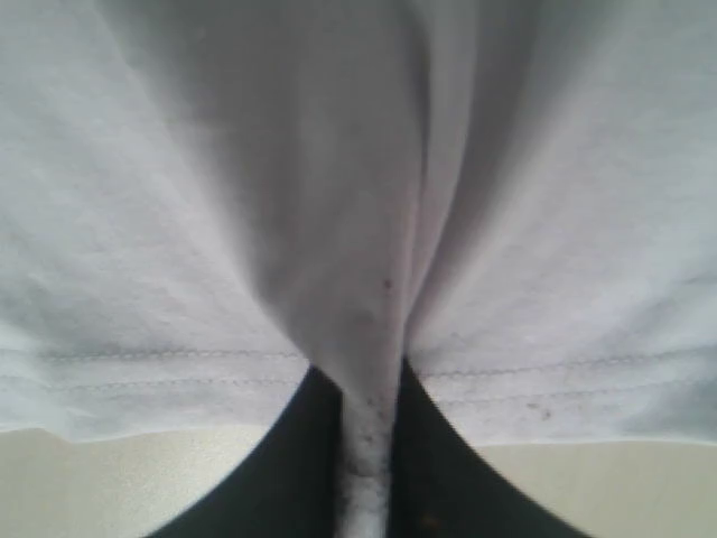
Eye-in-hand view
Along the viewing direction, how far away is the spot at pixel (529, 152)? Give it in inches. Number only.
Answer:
3.9
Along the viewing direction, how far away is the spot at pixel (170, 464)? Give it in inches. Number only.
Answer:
5.1
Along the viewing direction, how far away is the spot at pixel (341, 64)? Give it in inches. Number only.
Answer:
3.7
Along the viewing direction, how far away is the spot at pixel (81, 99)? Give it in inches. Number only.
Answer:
3.9
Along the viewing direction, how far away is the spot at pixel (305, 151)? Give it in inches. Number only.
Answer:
3.9
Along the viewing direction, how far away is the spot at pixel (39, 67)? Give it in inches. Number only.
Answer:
3.8
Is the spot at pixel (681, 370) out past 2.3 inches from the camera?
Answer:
yes
